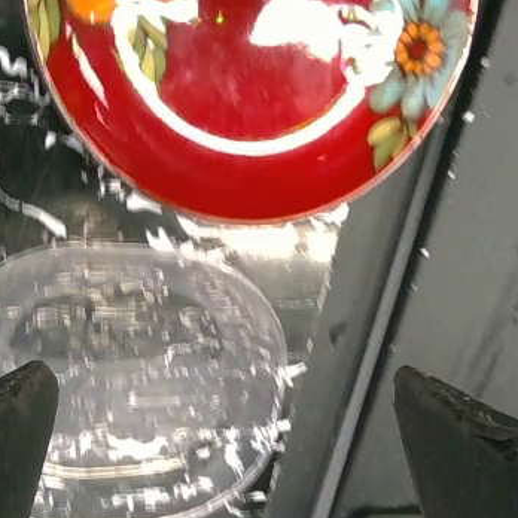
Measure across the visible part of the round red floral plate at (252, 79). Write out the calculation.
True span ≈ 15.1 cm
Opposite edges: (46, 80), (456, 80)
Span in pixels = 456 - 46 = 410 px
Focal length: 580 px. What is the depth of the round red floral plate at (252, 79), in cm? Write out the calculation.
Depth = focal length × true span / span in pixels = 580 × 15.1 / 410 = 21.4 cm
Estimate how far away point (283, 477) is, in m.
0.320
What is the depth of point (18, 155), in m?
0.218
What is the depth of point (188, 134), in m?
0.222
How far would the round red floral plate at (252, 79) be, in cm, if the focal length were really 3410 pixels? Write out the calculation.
Depth = focal length × true span / span in pixels = 3410 × 15.1 / 410 = 125.6 cm
